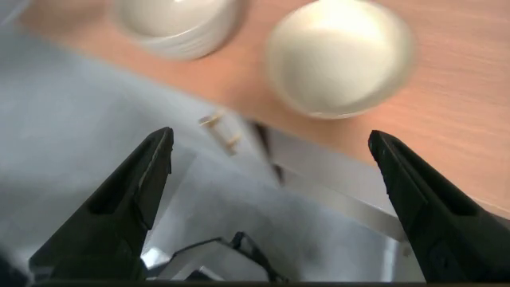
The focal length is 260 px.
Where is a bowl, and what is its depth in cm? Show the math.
Location: (340, 48)
Edge pixels: (265, 59), (413, 59)
Size in pixels = 413 - 265 = 148 px
Physical size ≈ 13.9 cm
Depth = focal length * physical size / size in pixels = 260 * 13.9 / 148 = 24.4 cm
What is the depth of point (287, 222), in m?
0.942
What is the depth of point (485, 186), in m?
0.201
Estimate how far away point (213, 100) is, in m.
0.278
